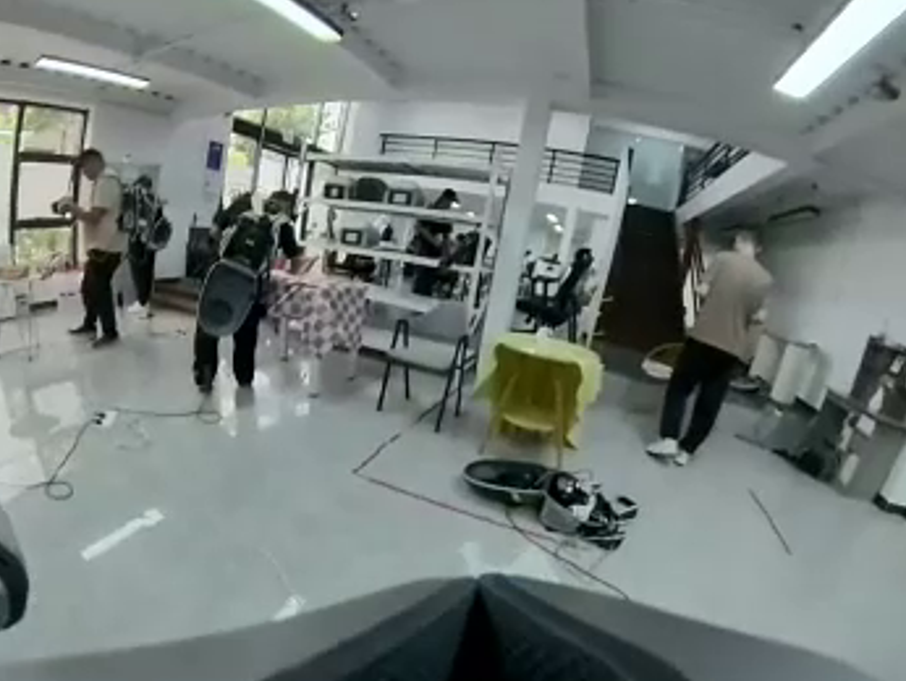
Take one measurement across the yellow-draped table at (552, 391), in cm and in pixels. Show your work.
Actual span ≈ 66.0 cm
Edges: (479, 371), (593, 402)
Span in pixels = √((593 − 479)² + (402 − 371)²) = 118 px
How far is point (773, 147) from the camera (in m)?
2.75
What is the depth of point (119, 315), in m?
3.53
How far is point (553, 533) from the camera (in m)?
1.76
